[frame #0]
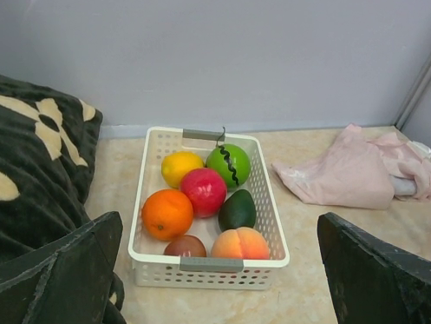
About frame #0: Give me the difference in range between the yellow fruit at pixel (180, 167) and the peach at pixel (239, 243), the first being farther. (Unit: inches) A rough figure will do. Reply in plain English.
Approximately 5 inches.
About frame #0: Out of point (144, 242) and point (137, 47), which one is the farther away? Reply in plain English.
Point (137, 47) lies farther out.
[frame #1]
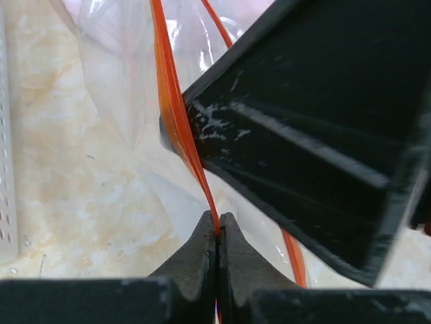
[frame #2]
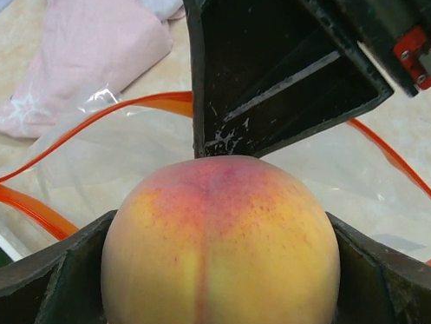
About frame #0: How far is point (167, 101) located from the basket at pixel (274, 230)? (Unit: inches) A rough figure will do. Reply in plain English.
My estimate is 15 inches.
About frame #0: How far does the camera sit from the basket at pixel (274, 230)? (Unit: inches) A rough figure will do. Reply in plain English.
Close to 19 inches.
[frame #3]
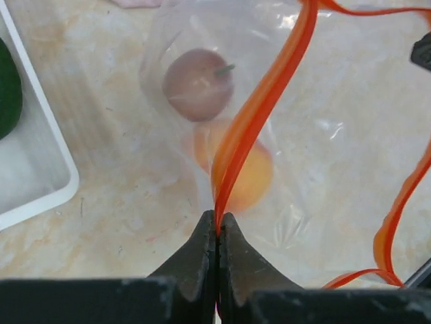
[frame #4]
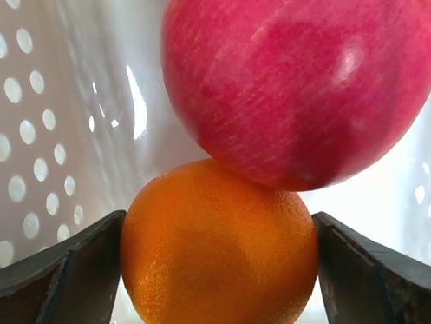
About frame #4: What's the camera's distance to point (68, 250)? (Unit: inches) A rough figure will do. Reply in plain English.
4 inches.
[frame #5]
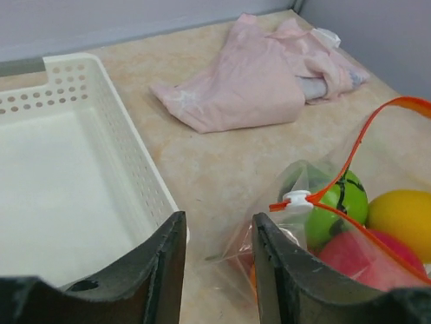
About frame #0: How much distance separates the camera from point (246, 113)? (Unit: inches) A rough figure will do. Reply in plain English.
Roughly 33 inches.
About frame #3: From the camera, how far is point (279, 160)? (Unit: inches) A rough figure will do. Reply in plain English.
The camera is 16 inches from point (279, 160).
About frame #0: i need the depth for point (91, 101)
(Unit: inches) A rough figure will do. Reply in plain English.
27 inches.
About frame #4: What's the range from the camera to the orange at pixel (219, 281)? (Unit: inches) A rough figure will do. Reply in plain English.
4 inches from the camera.
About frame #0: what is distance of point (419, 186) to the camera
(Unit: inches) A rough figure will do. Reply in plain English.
About 27 inches from the camera.
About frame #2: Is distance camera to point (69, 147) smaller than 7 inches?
No
